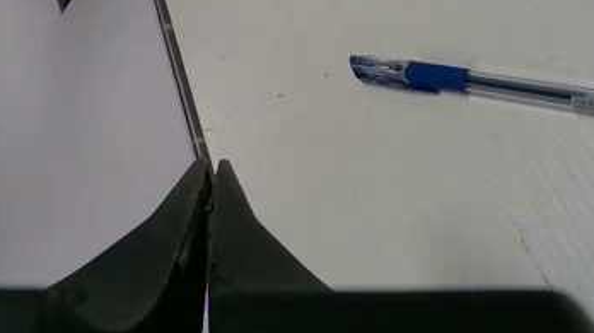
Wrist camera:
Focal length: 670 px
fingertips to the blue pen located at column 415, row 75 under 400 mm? yep
